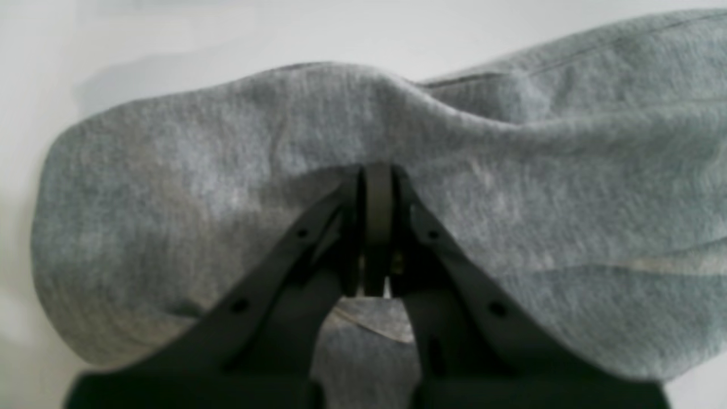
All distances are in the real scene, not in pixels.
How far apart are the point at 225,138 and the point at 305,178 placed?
3.9cm

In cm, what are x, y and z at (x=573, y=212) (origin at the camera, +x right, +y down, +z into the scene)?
(8.4, 0.2, 12.6)

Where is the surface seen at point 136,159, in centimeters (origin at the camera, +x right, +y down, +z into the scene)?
(-9.7, -2.0, 12.7)

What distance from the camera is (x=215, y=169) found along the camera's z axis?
12.6cm

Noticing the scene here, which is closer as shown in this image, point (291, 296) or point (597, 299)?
point (291, 296)

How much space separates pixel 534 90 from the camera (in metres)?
0.129

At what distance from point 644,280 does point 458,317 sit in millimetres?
111

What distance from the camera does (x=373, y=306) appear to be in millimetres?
119

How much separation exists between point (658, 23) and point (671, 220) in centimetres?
8.8

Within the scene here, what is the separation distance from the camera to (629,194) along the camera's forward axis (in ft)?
0.416

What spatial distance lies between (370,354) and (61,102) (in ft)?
0.568

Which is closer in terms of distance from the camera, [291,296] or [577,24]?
[291,296]

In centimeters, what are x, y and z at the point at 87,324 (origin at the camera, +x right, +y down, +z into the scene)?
(-10.9, 4.5, 11.8)

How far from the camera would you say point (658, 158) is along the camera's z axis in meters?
0.125

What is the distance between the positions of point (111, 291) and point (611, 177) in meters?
0.205

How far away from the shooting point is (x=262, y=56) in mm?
131

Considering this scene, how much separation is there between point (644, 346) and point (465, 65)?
0.135 m

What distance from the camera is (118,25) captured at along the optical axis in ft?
0.444

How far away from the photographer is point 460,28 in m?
0.133

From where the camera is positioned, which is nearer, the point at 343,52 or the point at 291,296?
the point at 291,296

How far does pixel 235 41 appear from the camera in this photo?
132 mm
